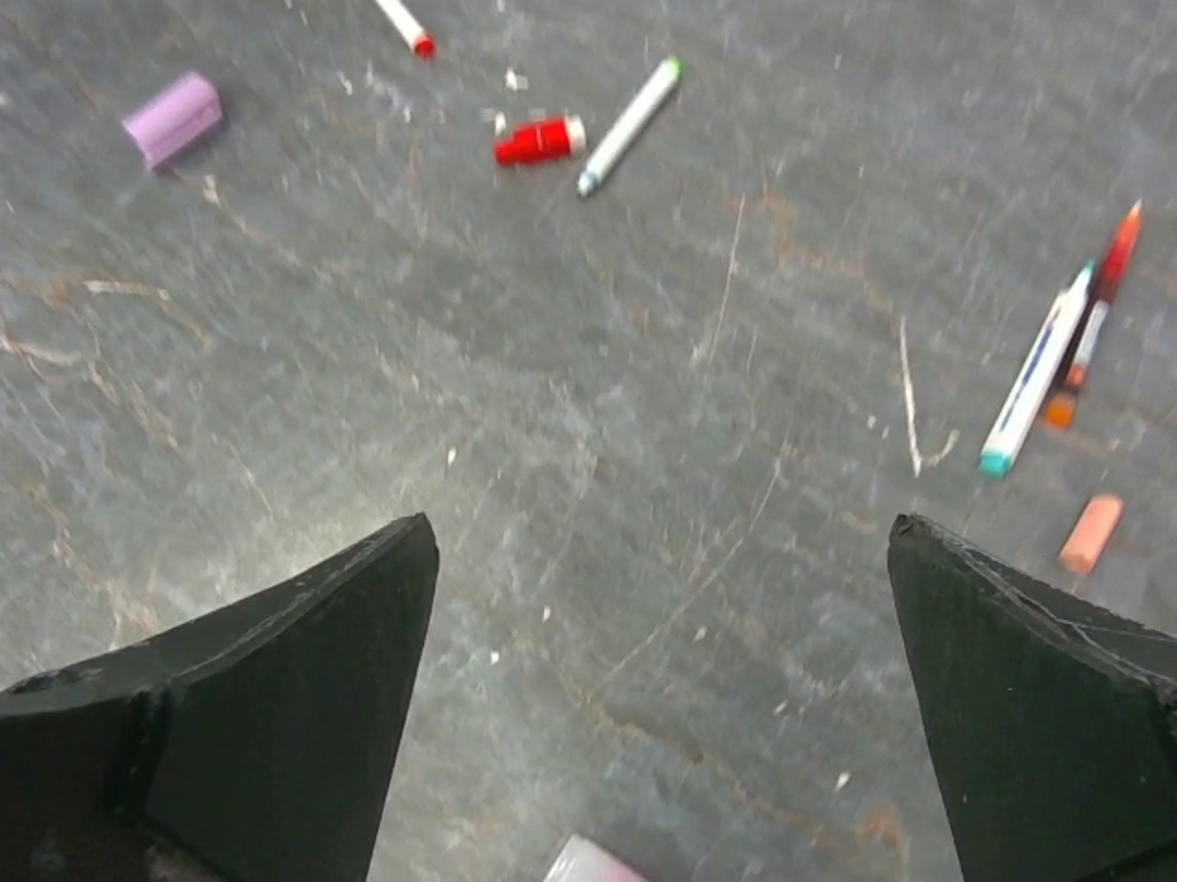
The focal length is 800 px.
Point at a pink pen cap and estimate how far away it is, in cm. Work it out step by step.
Location: (181, 115)
Endpoints: (139, 146), (215, 88)
Size in the image = √((215 − 139)² + (146 − 88)²) = 96 px
Physical size ≈ 4.0 cm
Depth = focal length × physical size ÷ size in the image = 800 × 4.0 ÷ 96 = 33.3 cm
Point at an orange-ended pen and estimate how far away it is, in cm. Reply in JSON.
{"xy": [1105, 290], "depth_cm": 34.7}
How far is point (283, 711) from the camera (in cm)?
9.0
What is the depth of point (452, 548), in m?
0.303
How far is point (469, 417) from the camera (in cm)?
32.0
